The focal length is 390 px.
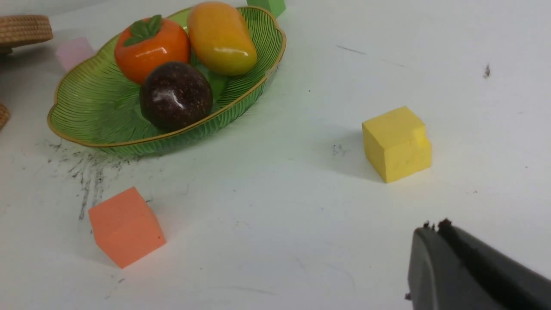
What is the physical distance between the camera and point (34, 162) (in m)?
0.40

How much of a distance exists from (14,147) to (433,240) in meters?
0.47

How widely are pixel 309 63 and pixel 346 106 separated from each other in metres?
0.09

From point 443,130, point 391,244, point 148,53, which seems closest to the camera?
point 391,244

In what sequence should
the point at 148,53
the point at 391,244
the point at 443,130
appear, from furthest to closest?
the point at 148,53, the point at 443,130, the point at 391,244

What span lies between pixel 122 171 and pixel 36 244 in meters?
0.09

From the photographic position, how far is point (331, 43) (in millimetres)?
434

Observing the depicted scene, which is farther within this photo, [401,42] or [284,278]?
[401,42]

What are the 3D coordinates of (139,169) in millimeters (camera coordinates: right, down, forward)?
(-131, 7, 355)

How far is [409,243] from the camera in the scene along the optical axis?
24.4 cm

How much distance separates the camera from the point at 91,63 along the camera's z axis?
458 mm

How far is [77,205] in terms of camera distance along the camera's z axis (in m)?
0.34

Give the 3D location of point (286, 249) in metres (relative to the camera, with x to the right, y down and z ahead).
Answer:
(0.002, 0.059, 0.260)

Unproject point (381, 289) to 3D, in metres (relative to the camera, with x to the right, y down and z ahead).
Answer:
(0.056, 0.074, 0.227)

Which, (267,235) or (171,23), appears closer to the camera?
(267,235)

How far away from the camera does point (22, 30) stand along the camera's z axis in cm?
51.9

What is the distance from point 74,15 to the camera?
70.5 cm

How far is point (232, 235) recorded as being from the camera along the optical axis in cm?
28.0

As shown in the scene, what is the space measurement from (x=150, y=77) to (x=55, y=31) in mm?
448

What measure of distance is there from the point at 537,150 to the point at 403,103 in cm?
10.7

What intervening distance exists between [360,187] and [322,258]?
0.207 feet

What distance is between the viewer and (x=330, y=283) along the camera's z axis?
0.24 m

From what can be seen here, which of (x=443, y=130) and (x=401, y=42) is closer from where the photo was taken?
(x=443, y=130)
